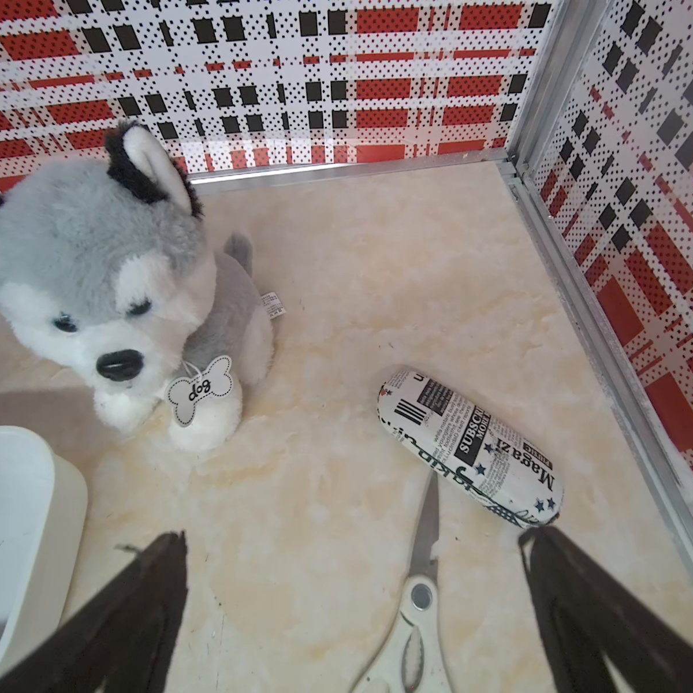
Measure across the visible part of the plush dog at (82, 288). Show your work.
True size ≈ 11.7 cm
Endpoints: (23, 343), (192, 189)
Size in pixels = √((192 - 23)² + (343 - 189)²) = 229 px
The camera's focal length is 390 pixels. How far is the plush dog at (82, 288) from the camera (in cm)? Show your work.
Distance = focal length · true size / size in pixels = 390 · 11.7 / 229 = 19.9 cm
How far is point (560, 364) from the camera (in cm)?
38.2
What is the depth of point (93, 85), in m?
0.44
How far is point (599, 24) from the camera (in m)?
0.42
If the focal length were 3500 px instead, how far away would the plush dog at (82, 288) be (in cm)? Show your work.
Distance = focal length · true size / size in pixels = 3500 · 11.7 / 229 = 178.8 cm
